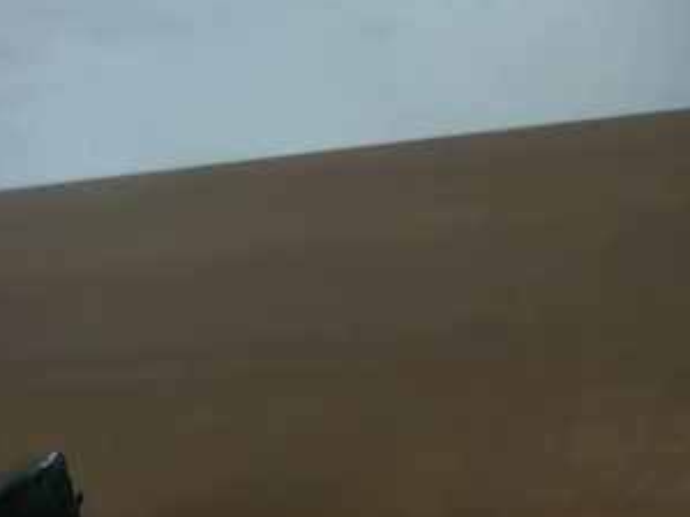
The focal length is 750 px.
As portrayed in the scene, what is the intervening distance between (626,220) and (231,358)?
0.827 ft

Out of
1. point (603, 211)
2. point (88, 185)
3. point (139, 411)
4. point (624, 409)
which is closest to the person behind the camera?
point (624, 409)

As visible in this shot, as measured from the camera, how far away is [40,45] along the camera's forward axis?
2.092 ft

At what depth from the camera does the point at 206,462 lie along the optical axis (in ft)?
1.179

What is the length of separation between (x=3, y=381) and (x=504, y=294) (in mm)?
289

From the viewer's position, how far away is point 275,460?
350 mm

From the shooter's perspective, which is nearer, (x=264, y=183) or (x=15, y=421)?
(x=15, y=421)

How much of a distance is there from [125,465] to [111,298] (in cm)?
16.0

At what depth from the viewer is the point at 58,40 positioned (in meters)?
0.634

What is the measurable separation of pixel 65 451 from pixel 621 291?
0.296 meters

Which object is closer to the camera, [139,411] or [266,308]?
[139,411]

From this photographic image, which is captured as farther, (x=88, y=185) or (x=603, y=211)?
(x=88, y=185)

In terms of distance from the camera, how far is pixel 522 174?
53.6 cm

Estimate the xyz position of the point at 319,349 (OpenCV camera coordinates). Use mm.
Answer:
(-12, 49, 414)

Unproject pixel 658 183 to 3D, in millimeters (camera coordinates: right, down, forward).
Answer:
(213, -50, 485)

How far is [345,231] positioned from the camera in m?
0.520

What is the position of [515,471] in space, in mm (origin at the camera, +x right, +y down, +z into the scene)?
(72, 89, 312)

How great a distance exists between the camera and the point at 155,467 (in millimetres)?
364

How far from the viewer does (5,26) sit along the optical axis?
2.078 ft

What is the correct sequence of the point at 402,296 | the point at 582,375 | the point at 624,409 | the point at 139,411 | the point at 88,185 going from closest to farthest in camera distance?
the point at 624,409 < the point at 582,375 < the point at 139,411 < the point at 402,296 < the point at 88,185

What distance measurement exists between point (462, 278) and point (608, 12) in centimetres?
26.9

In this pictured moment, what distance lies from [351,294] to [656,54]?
0.325 meters

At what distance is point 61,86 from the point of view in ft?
2.152
